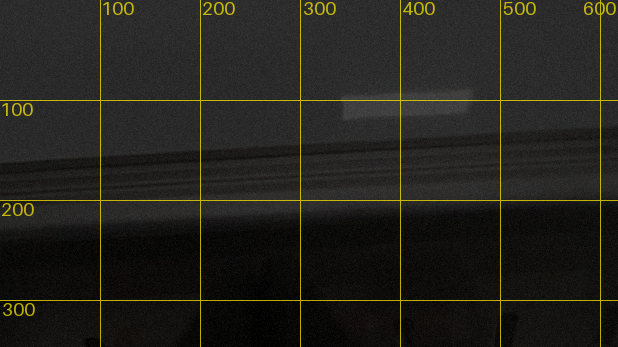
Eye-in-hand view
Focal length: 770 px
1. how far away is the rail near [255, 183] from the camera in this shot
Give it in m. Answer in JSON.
{"result_m": 0.194}
